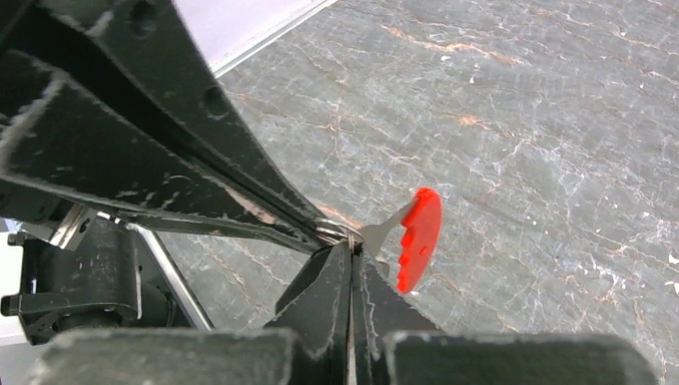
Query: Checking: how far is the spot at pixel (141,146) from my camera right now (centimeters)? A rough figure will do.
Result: I'd say 10 centimeters.
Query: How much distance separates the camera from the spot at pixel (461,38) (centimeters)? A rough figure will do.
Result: Its depth is about 52 centimeters.
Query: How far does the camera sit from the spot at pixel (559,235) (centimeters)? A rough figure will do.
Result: Its depth is about 39 centimeters.
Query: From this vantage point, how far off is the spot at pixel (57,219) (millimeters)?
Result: 148 millimeters, roughly.
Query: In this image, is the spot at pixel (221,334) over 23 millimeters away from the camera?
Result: Yes
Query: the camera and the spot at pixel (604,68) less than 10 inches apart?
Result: No
